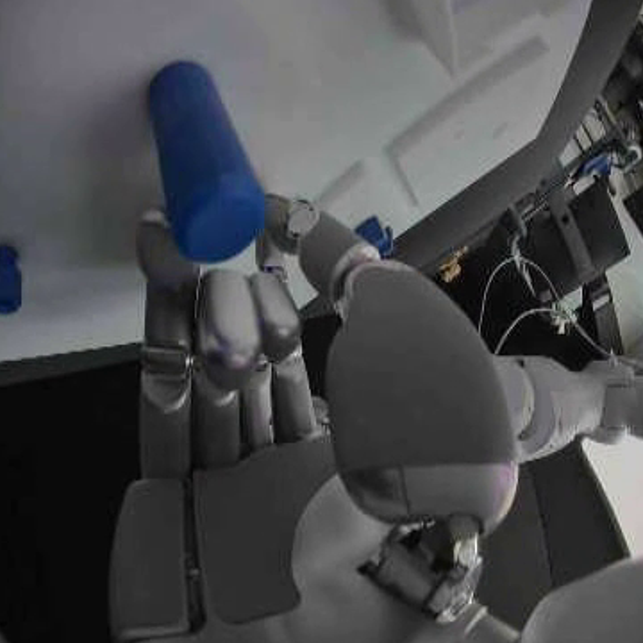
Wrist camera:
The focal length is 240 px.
[request] From the blue cylinder at (199, 184), how far is point (381, 38)? Give it in millimetres. Write numbers in words.
[reply] seventy-nine millimetres
[request] Point (322, 183) is how far from the camera? Give it in millimetres. Write numbers in words.
[reply] one hundred twenty-six millimetres
[request] I'm trying to figure out if the blue cylinder at (199, 184) or point (470, 118) is closer to the camera. Which?
[reply] the blue cylinder at (199, 184)
[request] Compare the depth of point (359, 65) and point (250, 209). Which is farther?
[reply] point (359, 65)
[request] Say which is more distant from the camera: point (381, 38) or point (329, 177).
[reply] point (329, 177)
[request] From the camera, how far is point (325, 172)? Give it in millimetres. Write numbers in words.
[reply] one hundred nineteen millimetres
[request] Point (329, 177) from point (250, 209), distance? Give it in millimetres. Write numbers in words.
[reply] one hundred two millimetres
